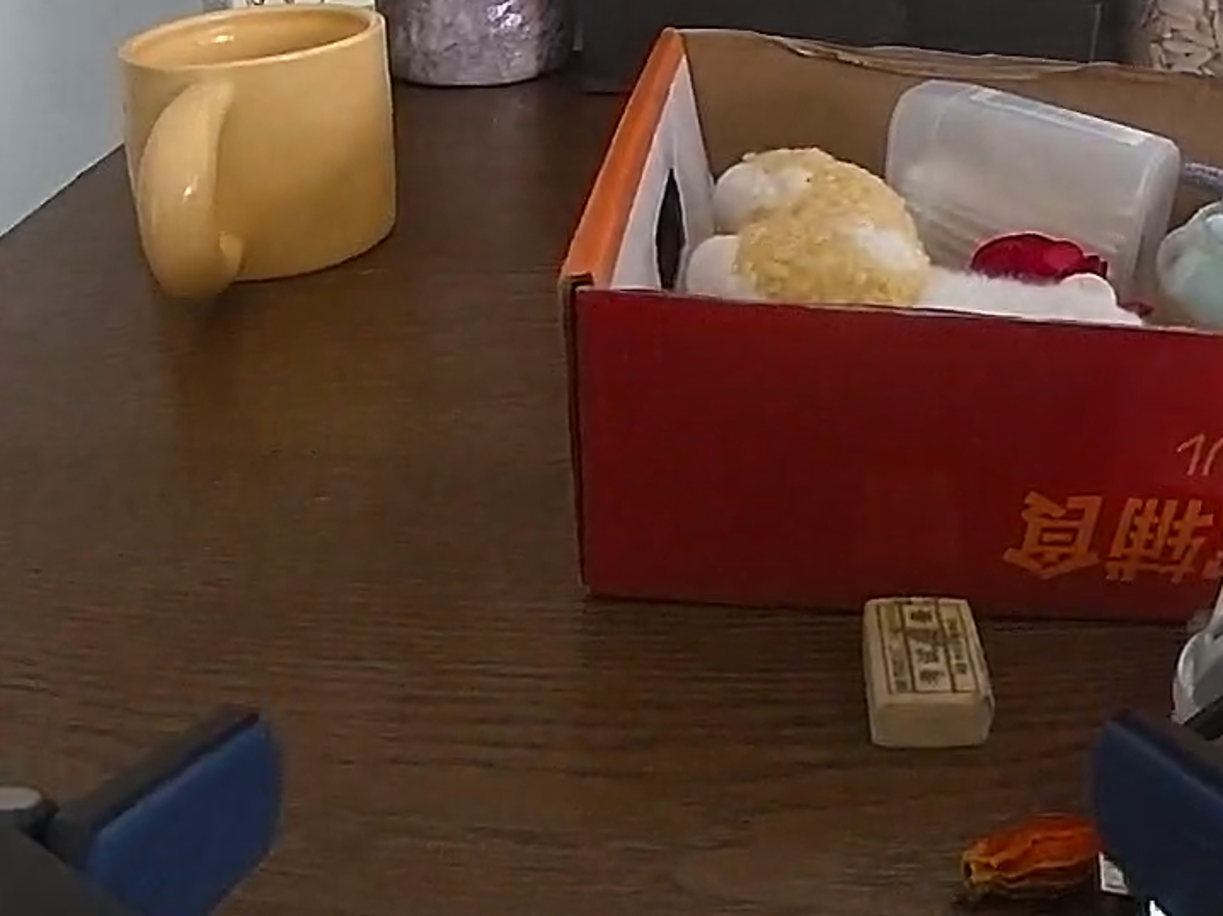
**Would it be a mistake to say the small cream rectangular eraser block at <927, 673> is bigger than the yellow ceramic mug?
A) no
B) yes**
B

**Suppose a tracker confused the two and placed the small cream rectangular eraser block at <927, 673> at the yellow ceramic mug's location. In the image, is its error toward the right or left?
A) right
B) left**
B

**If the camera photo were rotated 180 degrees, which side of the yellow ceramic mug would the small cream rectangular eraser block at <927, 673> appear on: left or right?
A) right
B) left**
B

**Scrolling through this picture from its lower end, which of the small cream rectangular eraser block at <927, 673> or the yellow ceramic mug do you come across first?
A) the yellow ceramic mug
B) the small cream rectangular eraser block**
B

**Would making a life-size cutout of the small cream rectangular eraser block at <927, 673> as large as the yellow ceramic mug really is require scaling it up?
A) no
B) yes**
B

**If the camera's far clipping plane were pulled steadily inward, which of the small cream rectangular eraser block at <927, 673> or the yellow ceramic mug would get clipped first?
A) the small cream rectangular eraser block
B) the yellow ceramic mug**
B

